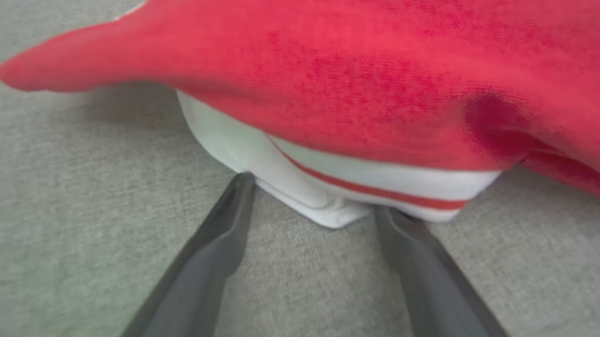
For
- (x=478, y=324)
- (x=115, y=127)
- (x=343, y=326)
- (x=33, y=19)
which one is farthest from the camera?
(x=33, y=19)

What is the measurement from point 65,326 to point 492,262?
0.377ft

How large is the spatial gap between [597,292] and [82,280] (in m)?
0.144

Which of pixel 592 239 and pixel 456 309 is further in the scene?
pixel 592 239

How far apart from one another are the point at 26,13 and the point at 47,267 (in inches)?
5.38

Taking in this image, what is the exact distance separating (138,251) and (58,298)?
2.1 centimetres

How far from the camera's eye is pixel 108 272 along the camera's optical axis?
0.082 meters

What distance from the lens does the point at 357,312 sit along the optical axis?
0.254ft

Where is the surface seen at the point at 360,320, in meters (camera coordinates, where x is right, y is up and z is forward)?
(0.016, -0.039, 0.076)

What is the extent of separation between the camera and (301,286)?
8.0cm

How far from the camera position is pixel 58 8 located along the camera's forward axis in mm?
147

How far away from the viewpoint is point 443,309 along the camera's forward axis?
59 millimetres

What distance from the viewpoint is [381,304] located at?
0.078 metres

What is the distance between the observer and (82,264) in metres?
0.083

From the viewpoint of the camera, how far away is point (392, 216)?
3.23 inches

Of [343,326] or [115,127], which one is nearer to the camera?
[343,326]

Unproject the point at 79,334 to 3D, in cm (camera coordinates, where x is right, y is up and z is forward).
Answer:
(-5.4, -4.1, 7.5)
